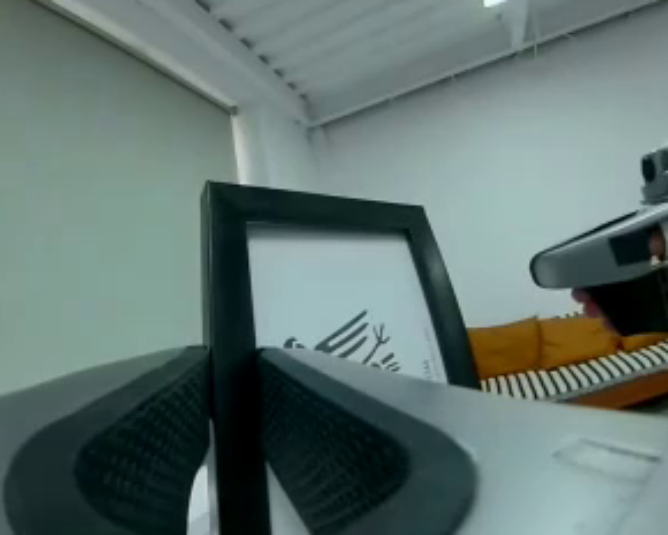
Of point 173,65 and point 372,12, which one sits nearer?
point 173,65

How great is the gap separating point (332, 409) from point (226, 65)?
2.378 metres

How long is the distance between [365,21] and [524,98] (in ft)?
4.996

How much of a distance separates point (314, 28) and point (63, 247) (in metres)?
2.103

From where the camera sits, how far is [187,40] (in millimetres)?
1605

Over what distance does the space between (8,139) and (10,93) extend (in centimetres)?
19.6

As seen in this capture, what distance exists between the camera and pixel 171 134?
164.9cm

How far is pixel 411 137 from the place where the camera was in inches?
116.43

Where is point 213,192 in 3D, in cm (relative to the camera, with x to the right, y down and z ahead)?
(-4.7, -2.9, 12.8)

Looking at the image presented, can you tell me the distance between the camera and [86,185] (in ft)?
3.675

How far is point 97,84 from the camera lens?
118.0cm

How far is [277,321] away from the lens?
0.443 ft

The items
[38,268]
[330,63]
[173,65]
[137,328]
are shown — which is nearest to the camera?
[38,268]

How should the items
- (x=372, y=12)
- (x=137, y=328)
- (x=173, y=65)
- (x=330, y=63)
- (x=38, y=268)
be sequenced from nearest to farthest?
(x=38, y=268) < (x=137, y=328) < (x=173, y=65) < (x=372, y=12) < (x=330, y=63)

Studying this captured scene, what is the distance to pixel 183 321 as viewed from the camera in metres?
1.565

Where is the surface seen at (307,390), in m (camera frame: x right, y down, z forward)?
(-0.006, 0.033, 0.093)

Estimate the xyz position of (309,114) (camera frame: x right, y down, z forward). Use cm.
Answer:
(-18.4, -141.8, 303.1)

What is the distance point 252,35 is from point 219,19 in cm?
28.7

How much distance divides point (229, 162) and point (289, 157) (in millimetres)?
595

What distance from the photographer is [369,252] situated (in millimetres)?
159

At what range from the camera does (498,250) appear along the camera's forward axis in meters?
2.732

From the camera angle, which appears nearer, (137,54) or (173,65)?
(137,54)
